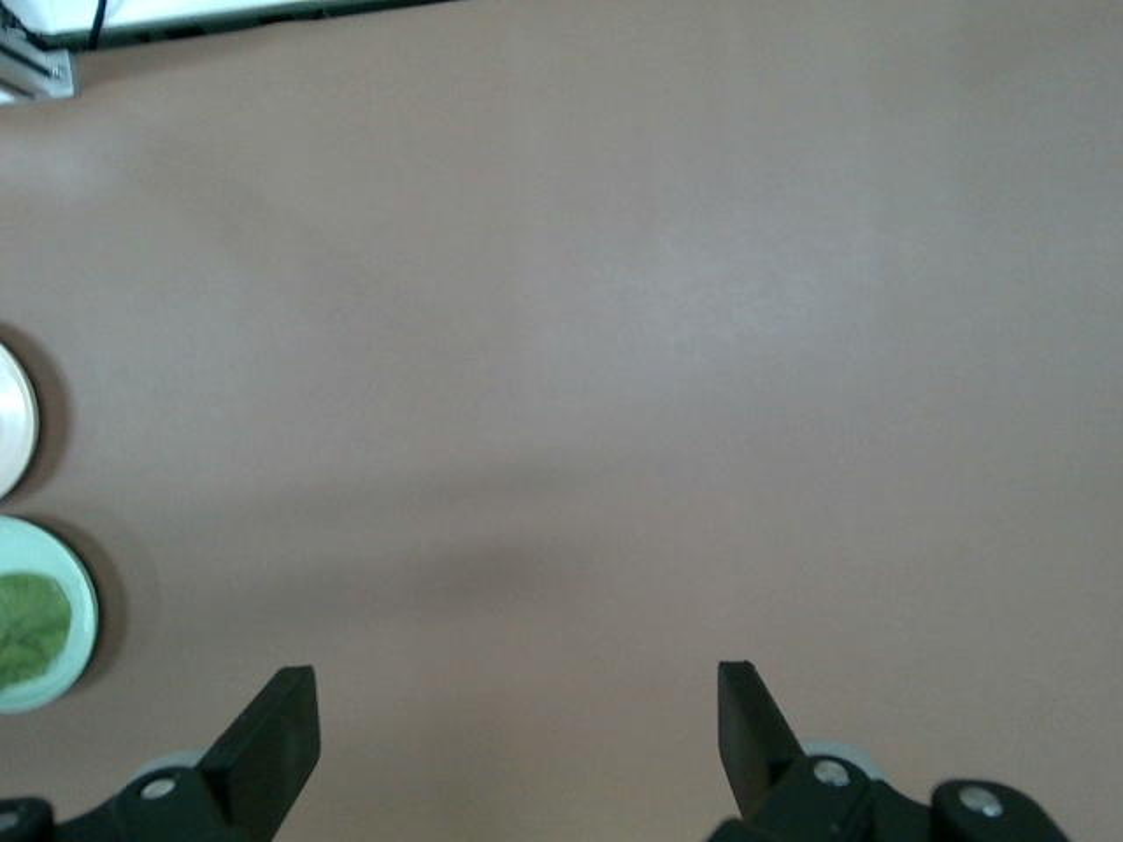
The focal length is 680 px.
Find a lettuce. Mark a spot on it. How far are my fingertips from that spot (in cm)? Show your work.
Where the fingertips would meet: at (520, 671), depth ≈ 16.4 cm
Lettuce: at (30, 630), depth ≈ 68.1 cm
Forward = object depth − fingertip depth = 68.1 − 16.4 = 51.7 cm
Right of the fingertips ≈ -53.1 cm
Down from the fingertips ≈ 15.0 cm
Straight-line distance = √(forward² + right² + down²) = √(51.7² + (-53.1)² + 15.0²) = 75.6 cm
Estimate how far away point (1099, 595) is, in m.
0.627
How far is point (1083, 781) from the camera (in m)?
0.641
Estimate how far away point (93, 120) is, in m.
0.660
